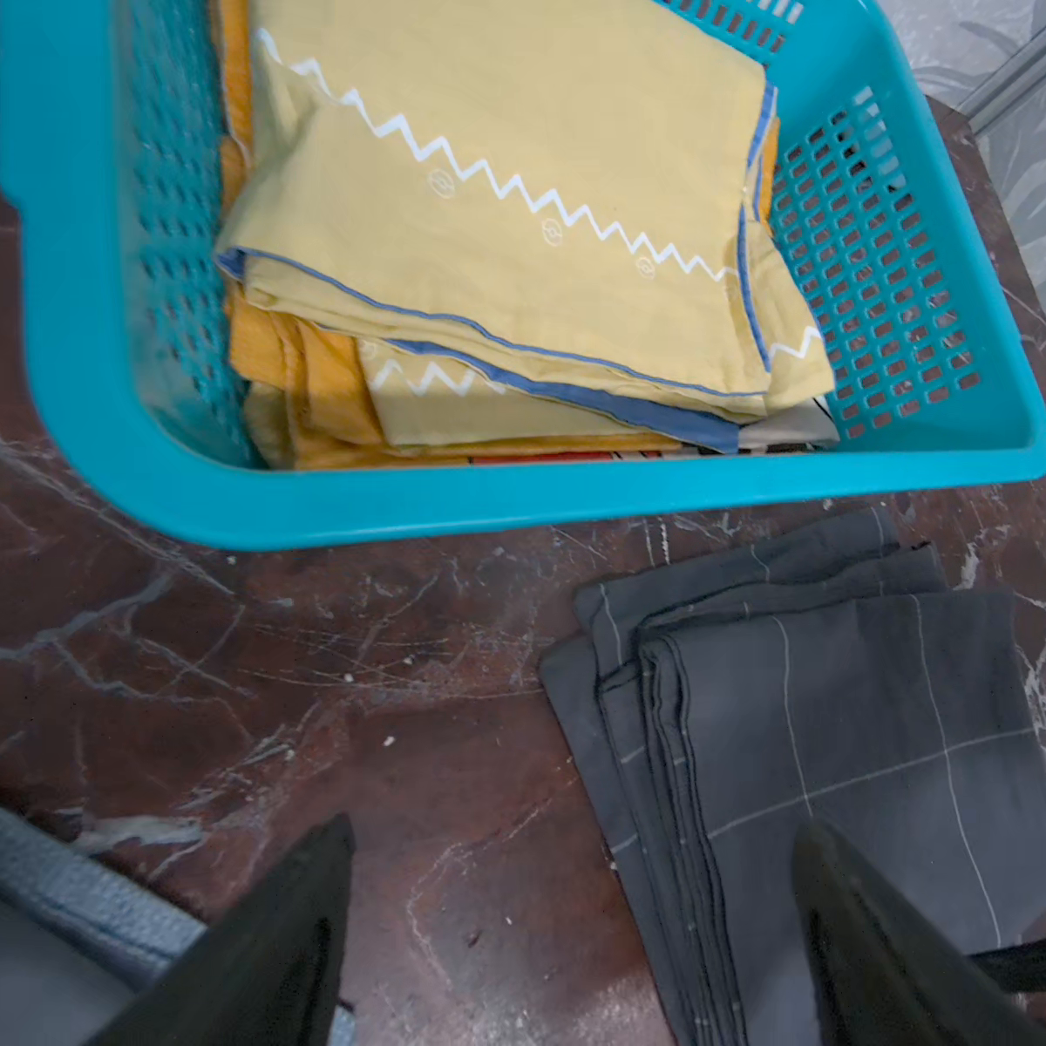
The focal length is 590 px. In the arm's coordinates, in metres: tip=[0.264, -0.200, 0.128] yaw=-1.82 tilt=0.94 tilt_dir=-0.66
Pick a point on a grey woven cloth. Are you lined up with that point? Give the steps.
Grey woven cloth: pixel (777, 681)
Spot straight below the gripper: (394, 802)
Gap right in the image ≈ 0.161 m
Gap up in the image ≈ 0.043 m
Image right, in the arm's axes = (cos(yaw), sin(yaw)) = (cos(-1.82), sin(-1.82)) = (-0.247, -0.969)
Image up, in the arm's axes = (-sin(yaw), cos(yaw)) = (0.969, -0.247)
Move = gap right × image right + gap up × image up = 0.161 × (-0.247, -0.969) + 0.043 × (0.969, -0.247) = (0.002, -0.167) m
Goal = tip + move = (0.264, -0.200) + (0.002, -0.167) = (0.266, -0.367) m
Distance to move = √(0.002² + (-0.167)²) = 0.167 m
Lined up (within 0.02 m)? 0.167 ≥ 0.02, so no
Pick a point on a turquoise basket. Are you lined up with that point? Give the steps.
Turquoise basket: pixel (110, 106)
Spot straight below the gripper: (394, 802)
Gap right in the image ≈ -0.089 m
Gap up in the image ≈ 0.120 m
Image right, in the arm's axes = (cos(yaw), sin(yaw)) = (cos(-1.82), sin(-1.82)) = (-0.247, -0.969)
Image up, in the arm's axes = (-sin(yaw), cos(yaw)) = (0.969, -0.247)
Move = gap right × image right + gap up × image up = -0.089 × (-0.247, -0.969) + 0.120 × (0.969, -0.247) = (0.138, 0.057) m
Goal = tip + move = (0.264, -0.200) + (0.138, 0.057) = (0.402, -0.143) m
Distance to move = √(0.138² + 0.057²) = 0.149 m
Lined up (within 0.02 m)? 0.149 ≥ 0.02, so no
